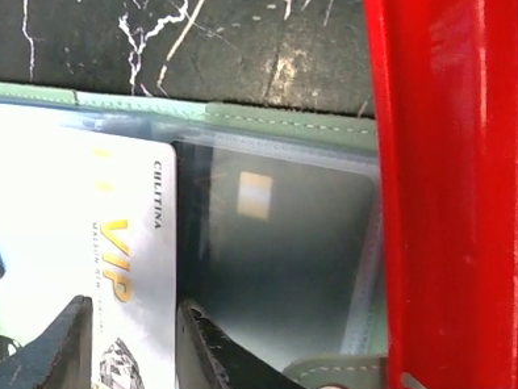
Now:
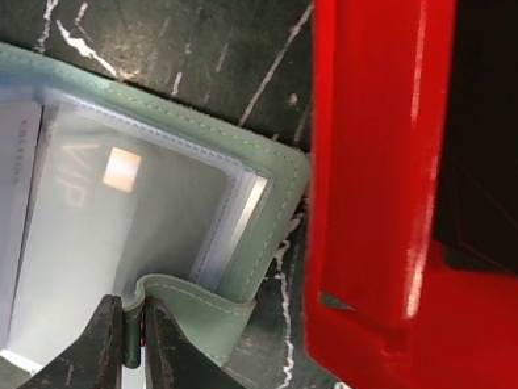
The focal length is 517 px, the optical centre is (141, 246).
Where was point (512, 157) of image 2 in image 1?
out of view
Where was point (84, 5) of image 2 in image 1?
[164, 68]
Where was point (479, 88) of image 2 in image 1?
out of view
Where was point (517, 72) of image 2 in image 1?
out of view
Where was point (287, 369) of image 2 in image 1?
out of view
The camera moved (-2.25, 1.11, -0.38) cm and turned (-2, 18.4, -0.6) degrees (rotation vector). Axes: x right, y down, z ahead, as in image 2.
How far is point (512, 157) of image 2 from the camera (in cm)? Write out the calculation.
Match in image 1: out of view, so can't triangulate
Estimated depth ≈ 9.4 cm
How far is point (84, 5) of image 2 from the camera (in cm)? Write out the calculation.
Match in image 1: (164, 68)
Lens distortion: small
Without the rotation = (164, 68) rotated by (2, -18.4, 0.6) degrees = (-5, 40)
Shift in x = -5 - 84 = -89 px
Pixels from centre = -5 - 141 = -146 px
Depth = (focal length * move right - pixels from centre * move ahead) / shift = (517 * (-2.25) - (-146) * (-0.38)) / (-89) = (-1163.25 - 55.48) / (-89) = -1218.73 / (-89) = 13.7 cm
